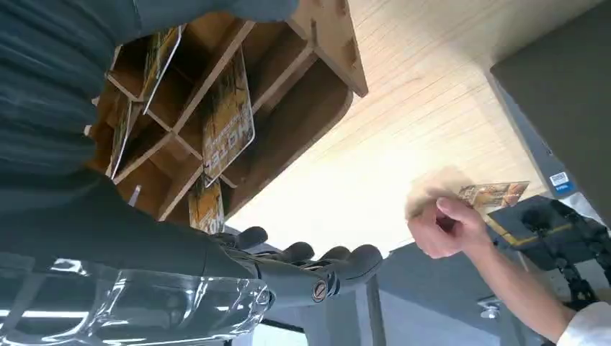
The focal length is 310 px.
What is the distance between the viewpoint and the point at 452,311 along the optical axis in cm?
316.0

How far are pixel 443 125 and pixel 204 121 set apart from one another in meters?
0.24

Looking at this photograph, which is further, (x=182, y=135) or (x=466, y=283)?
(x=466, y=283)

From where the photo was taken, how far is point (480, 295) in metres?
2.84

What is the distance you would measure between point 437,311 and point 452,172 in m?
3.28

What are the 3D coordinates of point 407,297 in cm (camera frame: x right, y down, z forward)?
(92.6, 111.4, 283.9)

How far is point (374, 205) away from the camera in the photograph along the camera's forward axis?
1.420 ft

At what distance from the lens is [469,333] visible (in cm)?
378.9

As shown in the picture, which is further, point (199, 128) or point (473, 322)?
point (473, 322)

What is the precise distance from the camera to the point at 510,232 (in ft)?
6.42

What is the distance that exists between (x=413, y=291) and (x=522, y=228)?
1.14 meters

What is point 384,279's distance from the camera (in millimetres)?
2515

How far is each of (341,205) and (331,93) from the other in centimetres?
29.1

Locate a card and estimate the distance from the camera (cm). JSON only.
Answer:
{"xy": [496, 193], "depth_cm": 41.7}

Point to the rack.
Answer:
(317, 65)

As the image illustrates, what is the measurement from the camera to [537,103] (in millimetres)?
188

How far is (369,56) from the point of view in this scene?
0.26 metres

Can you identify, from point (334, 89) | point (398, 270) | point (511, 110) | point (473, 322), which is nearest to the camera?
point (334, 89)

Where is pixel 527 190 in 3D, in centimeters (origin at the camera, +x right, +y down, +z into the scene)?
(29.5, 2.0, 41.3)
